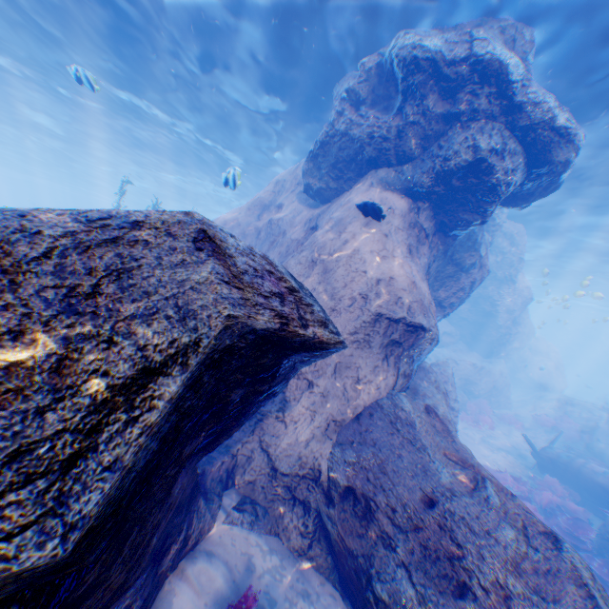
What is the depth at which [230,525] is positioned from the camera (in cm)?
467

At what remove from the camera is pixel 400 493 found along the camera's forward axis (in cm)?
439

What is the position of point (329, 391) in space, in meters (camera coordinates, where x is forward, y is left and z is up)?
(5.81, -0.48, -1.66)

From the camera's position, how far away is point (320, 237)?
7.68 meters

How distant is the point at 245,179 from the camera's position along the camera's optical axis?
976 inches

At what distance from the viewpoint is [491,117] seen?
6742mm

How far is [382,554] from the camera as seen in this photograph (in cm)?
394

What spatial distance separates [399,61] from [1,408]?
363 inches

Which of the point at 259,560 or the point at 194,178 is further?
the point at 194,178

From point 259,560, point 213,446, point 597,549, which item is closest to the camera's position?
point 213,446

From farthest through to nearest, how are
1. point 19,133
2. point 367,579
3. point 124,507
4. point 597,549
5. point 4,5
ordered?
point 19,133 → point 4,5 → point 597,549 → point 367,579 → point 124,507

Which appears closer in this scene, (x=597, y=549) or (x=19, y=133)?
(x=597, y=549)

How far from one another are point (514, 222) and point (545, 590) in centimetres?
2175

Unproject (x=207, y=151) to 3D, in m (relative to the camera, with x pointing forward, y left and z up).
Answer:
(20.88, 6.62, 10.47)

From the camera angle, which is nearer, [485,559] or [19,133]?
[485,559]

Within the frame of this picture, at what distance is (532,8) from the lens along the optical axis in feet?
23.3

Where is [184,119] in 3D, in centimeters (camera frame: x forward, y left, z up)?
(1697, 671, 1031)

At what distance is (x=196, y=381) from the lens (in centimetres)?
180

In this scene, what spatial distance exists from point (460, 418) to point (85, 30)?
25714 mm

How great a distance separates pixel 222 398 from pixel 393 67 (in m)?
8.68

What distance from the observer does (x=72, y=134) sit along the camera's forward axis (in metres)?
24.2

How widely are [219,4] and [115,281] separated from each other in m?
11.6

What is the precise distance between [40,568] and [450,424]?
6.97 metres
